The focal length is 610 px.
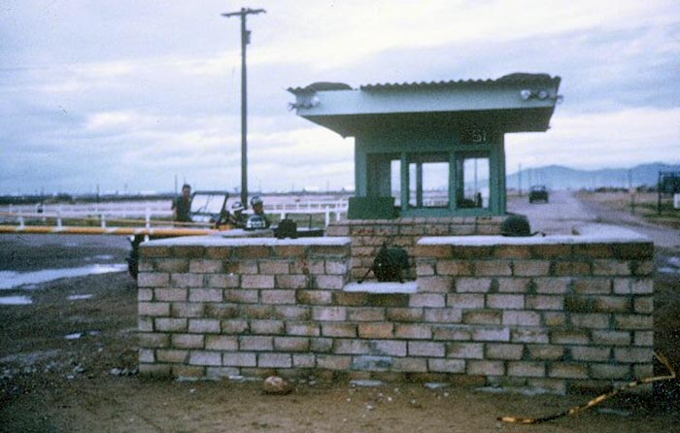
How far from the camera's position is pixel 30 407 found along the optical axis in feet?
17.1

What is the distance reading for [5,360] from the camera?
690 cm

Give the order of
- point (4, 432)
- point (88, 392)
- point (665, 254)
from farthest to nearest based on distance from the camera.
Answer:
point (665, 254), point (88, 392), point (4, 432)

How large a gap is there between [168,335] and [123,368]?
902 mm

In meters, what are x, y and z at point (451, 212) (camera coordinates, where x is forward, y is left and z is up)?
(11.05, -2.02, 0.08)

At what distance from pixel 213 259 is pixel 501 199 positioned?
681 centimetres

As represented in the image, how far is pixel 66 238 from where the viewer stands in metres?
28.8

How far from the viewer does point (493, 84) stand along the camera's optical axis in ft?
32.5

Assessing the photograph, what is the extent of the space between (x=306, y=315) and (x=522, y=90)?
20.1ft

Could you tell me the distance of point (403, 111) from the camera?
34.0 ft

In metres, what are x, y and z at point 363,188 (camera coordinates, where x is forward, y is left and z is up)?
(11.32, -0.44, 0.52)

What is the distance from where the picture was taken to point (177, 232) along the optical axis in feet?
52.2

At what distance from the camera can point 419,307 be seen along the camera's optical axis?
5398 millimetres

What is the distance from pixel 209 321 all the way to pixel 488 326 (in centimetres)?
259

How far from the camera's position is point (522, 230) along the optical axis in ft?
21.2

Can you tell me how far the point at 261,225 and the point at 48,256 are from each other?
14.6 m

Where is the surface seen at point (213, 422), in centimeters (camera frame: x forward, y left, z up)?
(467, 97, -159)

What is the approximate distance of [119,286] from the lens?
13.2 m

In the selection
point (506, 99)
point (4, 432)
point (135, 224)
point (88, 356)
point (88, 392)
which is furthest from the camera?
point (135, 224)

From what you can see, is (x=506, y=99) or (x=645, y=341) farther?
(x=506, y=99)

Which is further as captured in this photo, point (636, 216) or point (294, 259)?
point (636, 216)

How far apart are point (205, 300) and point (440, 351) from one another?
226cm

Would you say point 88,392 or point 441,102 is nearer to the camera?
point 88,392
